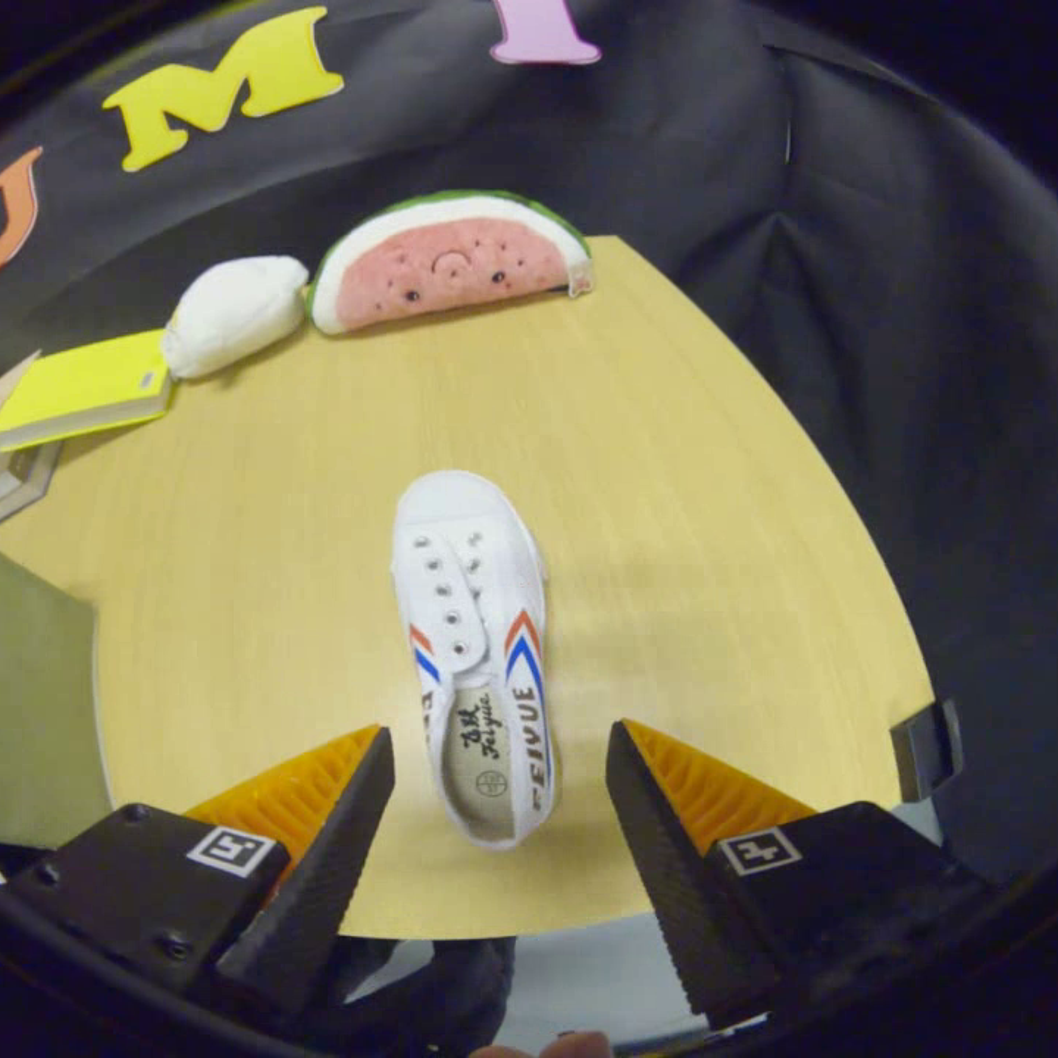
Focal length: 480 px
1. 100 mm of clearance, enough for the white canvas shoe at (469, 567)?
Yes.
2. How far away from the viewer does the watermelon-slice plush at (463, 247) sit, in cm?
37.2 cm.
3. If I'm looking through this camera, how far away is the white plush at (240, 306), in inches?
15.0 in.
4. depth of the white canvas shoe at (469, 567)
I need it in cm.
25.1 cm.
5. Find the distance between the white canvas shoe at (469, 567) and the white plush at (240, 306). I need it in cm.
41.9 cm.
